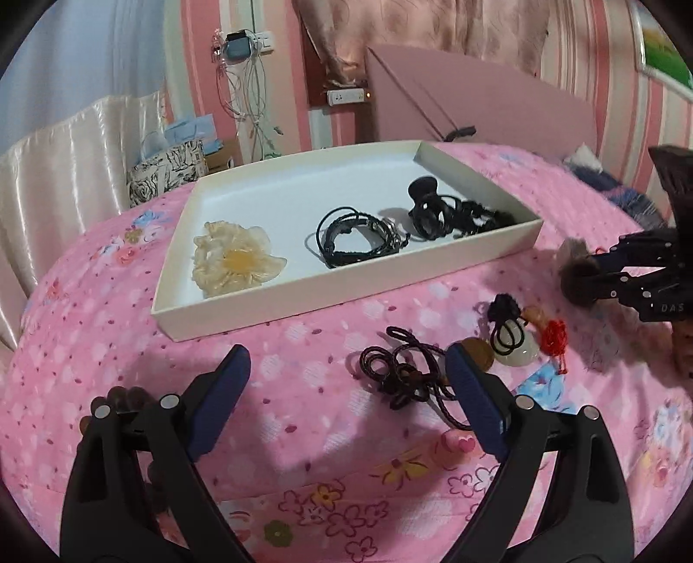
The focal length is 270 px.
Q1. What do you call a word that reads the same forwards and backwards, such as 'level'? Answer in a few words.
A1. a palindrome

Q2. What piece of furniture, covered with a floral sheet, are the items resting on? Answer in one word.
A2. Bed

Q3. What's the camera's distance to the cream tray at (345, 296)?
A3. 178 mm

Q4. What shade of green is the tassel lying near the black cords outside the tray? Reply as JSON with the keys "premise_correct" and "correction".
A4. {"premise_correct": false, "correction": "The tassel is red, not green."}

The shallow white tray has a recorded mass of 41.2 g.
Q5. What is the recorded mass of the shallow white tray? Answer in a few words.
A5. 41.2 g

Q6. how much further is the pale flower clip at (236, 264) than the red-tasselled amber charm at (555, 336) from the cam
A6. 50 mm

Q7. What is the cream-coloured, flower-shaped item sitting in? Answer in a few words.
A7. a shallow white tray

